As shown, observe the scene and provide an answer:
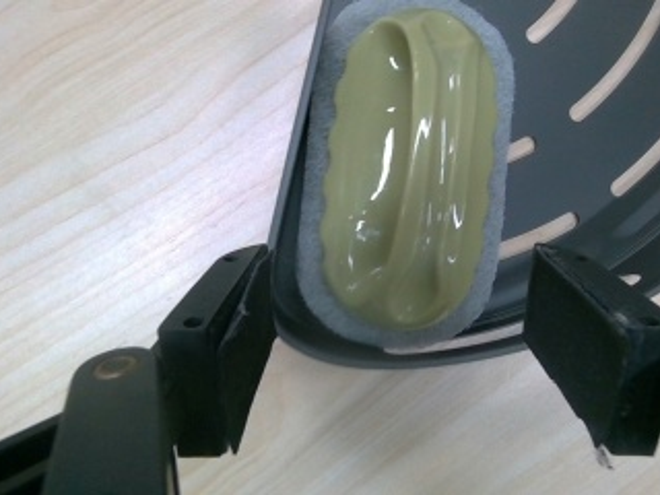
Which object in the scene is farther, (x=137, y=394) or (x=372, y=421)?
(x=372, y=421)

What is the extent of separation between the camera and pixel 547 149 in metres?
0.198

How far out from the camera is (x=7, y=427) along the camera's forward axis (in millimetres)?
187

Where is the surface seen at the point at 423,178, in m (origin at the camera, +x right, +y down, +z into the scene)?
(0.031, -0.023, 0.145)

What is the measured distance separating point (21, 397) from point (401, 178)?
0.570 feet

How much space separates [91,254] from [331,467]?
0.135 metres

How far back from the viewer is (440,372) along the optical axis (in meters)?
0.200

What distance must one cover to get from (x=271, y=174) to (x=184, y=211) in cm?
3.9

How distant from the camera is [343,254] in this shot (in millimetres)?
159

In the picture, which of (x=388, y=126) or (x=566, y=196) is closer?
(x=388, y=126)

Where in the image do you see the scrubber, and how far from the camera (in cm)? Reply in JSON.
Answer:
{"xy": [407, 172], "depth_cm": 14.7}

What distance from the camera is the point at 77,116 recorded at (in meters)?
0.183

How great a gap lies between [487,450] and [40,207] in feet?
0.719

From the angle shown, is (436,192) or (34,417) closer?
(436,192)

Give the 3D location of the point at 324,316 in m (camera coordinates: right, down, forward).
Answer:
(-0.002, 0.026, 0.169)

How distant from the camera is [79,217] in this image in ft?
0.607

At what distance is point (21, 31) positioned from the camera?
0.589 feet

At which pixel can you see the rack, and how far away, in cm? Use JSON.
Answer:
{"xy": [642, 124], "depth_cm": 20.0}

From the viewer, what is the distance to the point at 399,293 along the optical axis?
15.4cm
